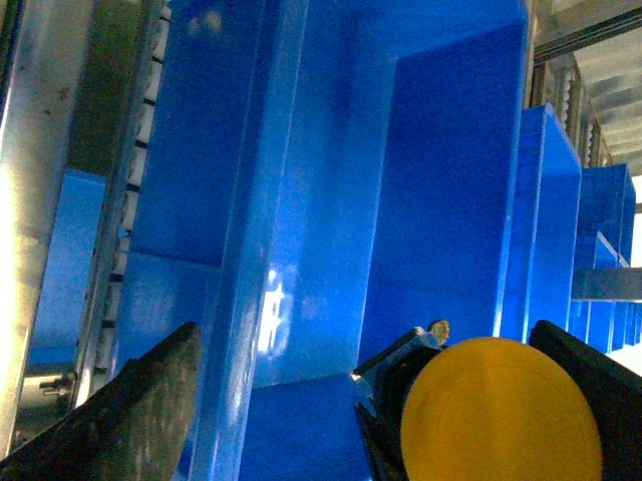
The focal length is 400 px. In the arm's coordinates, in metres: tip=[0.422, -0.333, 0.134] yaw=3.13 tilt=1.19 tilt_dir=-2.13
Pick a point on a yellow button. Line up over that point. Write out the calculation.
Yellow button: pixel (496, 413)
Spot straight below the gripper: (10, 368)
Gap right in the image: about -0.002 m
Gap up in the image: about -0.019 m
Image right, in the arm's axes = (cos(yaw), sin(yaw)) = (cos(3.13), sin(3.13)) = (-1.000, 0.012)
Image up, in the arm's axes = (-sin(yaw), cos(yaw)) = (-0.012, -1.000)
Move = gap right * image right + gap up * image up = -0.002 * (-1.000, 0.012) + (-0.019) * (-0.012, -1.000) = (0.002, 0.019) m
Target = tip + move = (0.422, -0.333) + (0.002, 0.019) = (0.424, -0.314) m
Length of the move = sqrt(0.002^2 + 0.019^2) = 0.019 m
Lined up before the move (within 0.02 m)? 0.019 < 0.02, so yes
